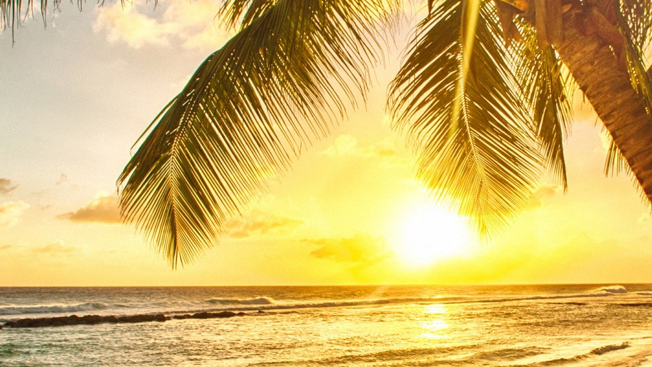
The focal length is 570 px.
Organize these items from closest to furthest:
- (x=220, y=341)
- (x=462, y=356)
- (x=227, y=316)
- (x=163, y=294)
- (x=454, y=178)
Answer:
(x=454, y=178) < (x=462, y=356) < (x=220, y=341) < (x=227, y=316) < (x=163, y=294)

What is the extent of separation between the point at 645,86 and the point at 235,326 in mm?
21490

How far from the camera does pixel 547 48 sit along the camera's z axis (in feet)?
11.0

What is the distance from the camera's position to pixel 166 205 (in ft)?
12.7

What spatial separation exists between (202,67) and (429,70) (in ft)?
6.48

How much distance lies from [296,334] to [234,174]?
16121mm

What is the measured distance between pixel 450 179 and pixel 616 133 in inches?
113

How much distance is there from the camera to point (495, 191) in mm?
5447

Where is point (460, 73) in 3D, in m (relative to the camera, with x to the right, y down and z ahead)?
(1.18, -0.96, 4.95)

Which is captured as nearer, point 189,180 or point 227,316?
point 189,180

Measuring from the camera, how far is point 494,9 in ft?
15.7

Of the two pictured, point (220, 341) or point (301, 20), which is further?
point (220, 341)

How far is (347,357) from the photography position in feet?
43.5

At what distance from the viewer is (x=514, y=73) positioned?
17.3 ft

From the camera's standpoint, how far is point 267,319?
26.8 m

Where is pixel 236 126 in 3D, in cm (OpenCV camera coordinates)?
(-52, -34, 364)

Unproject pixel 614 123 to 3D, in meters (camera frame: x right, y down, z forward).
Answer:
(1.50, -0.32, 2.81)

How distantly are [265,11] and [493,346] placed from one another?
12470 millimetres

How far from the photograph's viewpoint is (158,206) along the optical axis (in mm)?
3909

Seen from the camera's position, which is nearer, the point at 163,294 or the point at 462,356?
the point at 462,356

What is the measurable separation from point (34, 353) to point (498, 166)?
1473 cm

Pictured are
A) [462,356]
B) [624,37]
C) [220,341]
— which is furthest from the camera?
[220,341]

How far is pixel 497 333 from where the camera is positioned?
17744mm
